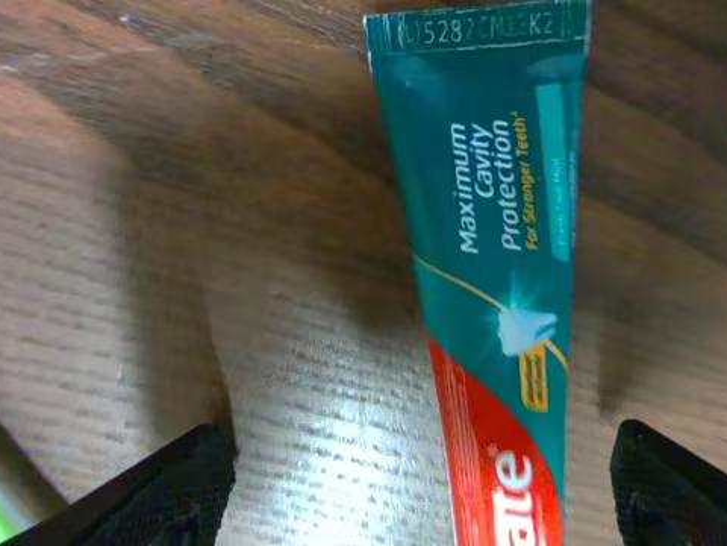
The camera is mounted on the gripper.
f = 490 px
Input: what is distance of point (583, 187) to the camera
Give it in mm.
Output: 87 mm.
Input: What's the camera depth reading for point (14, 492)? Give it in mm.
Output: 99 mm.
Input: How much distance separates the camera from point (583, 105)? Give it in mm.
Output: 83 mm.
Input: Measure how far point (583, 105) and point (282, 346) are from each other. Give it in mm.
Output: 70 mm.
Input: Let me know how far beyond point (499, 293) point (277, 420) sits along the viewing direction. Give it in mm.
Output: 24 mm.
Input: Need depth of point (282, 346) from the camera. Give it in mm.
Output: 96 mm.
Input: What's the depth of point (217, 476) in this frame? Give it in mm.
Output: 94 mm.
